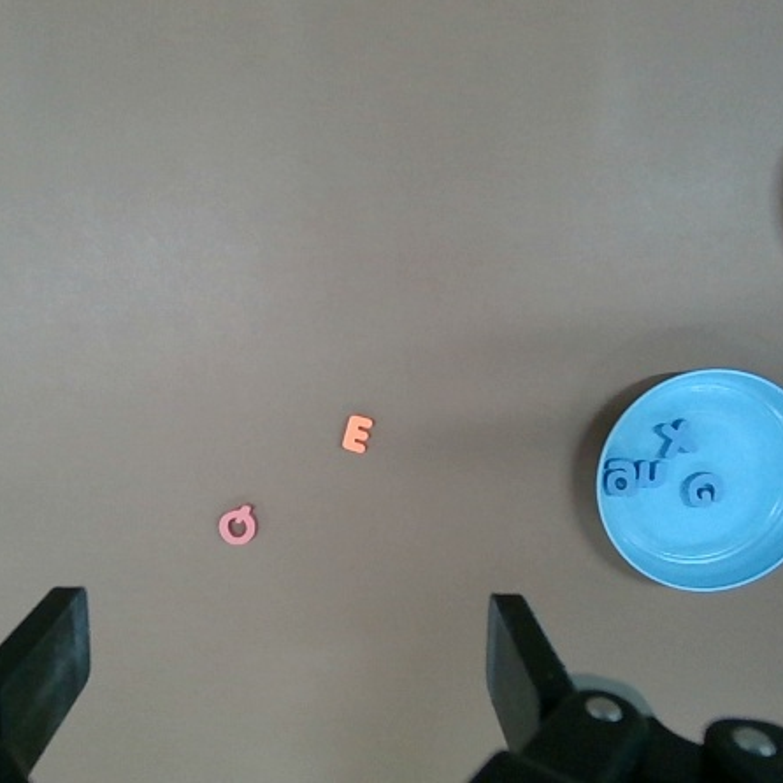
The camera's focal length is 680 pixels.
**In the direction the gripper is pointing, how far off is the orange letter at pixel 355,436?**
I'd say 0.443m.

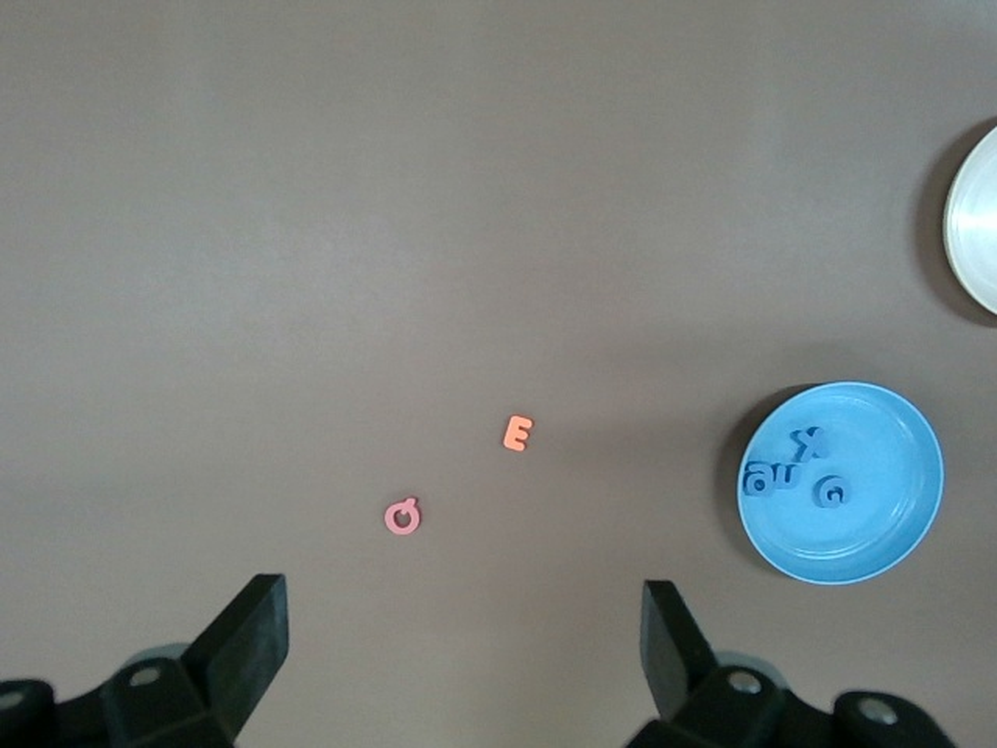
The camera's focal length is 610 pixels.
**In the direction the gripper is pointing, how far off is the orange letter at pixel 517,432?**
I'd say 0.412m.

